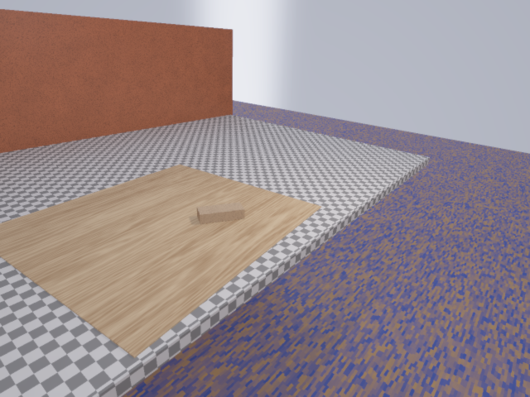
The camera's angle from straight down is 66°.
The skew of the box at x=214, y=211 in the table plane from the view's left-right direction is 20°.
